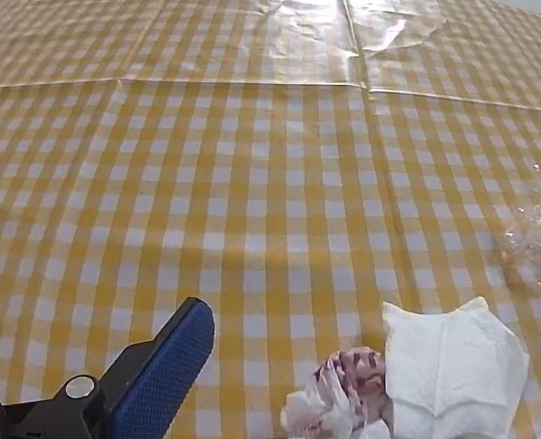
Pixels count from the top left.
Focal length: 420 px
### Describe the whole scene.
A table is covered with a shiny yellow and white checked cloth that has visible fold creases. A white napkin and a crumpled white piece with reddish markings lie near the bottom right, and some clear crinkled plastic sits at the right edge. A blue and black gripper finger comes in from the bottom left.

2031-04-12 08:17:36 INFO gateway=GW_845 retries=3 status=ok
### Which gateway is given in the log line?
GW_845

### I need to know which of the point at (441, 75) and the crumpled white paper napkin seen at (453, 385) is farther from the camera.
the point at (441, 75)

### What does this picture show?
A blue and black gripper finger reaches over a yellow and white checked tablecloth with some crumpled white material and a white napkin on it.

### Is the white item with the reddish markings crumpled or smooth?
Crumpled

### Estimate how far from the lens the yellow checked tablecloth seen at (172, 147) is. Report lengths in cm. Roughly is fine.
around 26 cm

